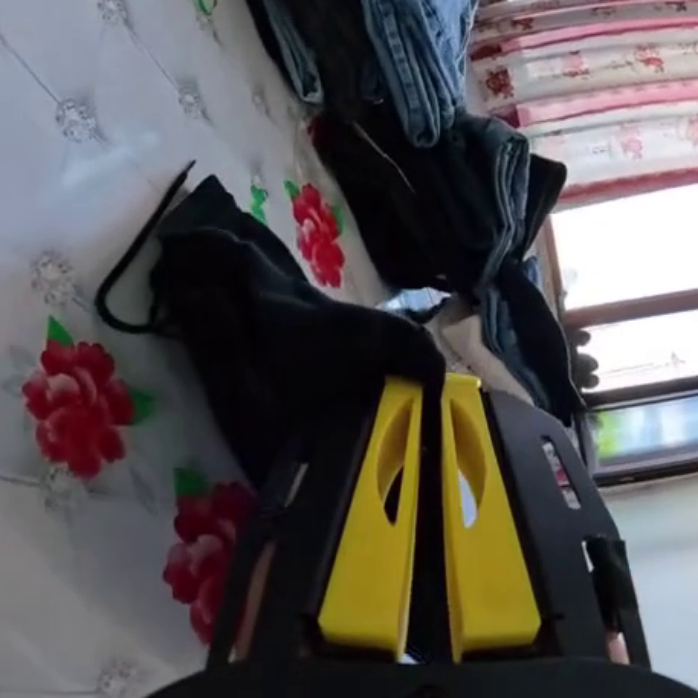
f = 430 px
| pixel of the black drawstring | (x=133, y=252) |
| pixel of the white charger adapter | not in the image |
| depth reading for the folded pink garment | not visible |
